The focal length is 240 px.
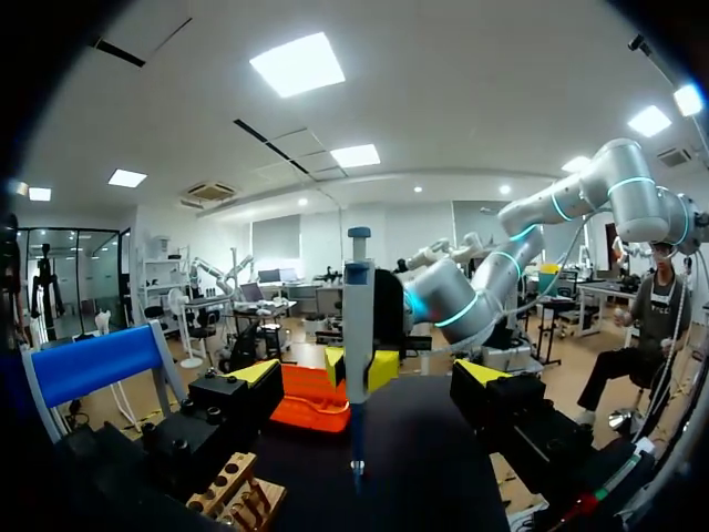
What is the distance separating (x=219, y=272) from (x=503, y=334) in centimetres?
315.1

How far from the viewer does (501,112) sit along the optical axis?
164.6cm

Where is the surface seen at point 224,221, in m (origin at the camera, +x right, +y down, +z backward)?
(-3.714, -1.485, -5.296)

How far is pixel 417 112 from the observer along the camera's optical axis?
190.7 cm

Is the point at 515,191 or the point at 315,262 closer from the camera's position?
the point at 515,191

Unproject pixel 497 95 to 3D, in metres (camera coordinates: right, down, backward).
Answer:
(1.216, -1.661, -1.402)

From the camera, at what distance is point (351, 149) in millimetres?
2660

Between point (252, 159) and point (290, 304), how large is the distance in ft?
6.593

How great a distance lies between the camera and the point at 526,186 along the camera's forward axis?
3.459m

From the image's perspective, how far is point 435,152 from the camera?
281.8 centimetres

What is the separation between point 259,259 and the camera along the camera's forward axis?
5.941m

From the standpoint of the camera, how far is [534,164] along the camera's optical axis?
2.660m

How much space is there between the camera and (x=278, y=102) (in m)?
1.585

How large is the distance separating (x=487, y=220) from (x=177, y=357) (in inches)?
253.59

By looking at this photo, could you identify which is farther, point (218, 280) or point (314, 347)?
point (314, 347)

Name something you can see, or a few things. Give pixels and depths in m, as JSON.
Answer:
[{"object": "pipette", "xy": [359, 321], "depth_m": 0.176}]

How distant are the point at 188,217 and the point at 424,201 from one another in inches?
214.82

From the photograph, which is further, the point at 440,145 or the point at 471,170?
the point at 471,170
